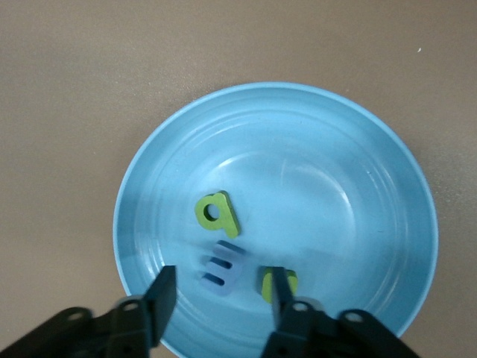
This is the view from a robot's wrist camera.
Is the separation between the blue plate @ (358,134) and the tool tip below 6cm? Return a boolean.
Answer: false
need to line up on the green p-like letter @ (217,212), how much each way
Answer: 0.6cm left, then 3.9cm up
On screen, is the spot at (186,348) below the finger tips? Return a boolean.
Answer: true
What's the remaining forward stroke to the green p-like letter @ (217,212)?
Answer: 3.4cm
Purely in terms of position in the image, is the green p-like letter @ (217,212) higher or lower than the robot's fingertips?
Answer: higher
